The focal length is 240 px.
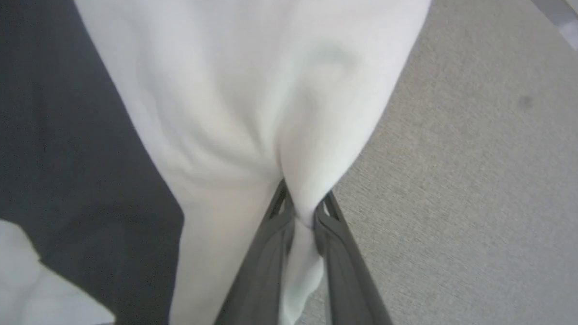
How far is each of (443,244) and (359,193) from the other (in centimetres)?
7.5

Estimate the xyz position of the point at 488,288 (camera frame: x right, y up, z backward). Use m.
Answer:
(0.148, -0.093, -0.167)

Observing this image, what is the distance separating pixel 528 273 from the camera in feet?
0.58

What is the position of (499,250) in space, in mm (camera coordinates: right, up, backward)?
(160, -67, -171)

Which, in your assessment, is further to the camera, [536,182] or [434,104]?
[536,182]

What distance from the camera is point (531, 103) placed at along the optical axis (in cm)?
19.3

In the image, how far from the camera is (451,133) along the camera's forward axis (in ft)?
0.54

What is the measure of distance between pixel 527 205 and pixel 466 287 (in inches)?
3.53

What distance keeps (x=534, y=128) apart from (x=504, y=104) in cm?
4.4

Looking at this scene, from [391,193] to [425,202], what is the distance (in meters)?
0.03

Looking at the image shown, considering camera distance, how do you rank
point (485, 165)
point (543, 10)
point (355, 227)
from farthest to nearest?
point (543, 10) → point (485, 165) → point (355, 227)

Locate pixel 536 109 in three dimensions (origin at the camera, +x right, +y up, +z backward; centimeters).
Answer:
(21.7, 4.7, -19.4)

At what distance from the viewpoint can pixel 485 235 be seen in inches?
6.64

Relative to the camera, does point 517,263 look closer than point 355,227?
No

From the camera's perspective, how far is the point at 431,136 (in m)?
0.16

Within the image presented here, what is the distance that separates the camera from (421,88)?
0.522 feet

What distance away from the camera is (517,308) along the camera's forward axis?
173mm

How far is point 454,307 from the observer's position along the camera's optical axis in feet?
0.53

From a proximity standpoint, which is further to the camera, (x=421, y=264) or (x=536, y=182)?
(x=536, y=182)

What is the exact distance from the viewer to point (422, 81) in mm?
160

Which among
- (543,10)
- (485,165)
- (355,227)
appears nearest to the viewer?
(355,227)

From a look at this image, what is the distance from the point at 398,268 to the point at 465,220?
0.208 feet

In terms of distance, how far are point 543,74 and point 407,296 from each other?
23.5 centimetres
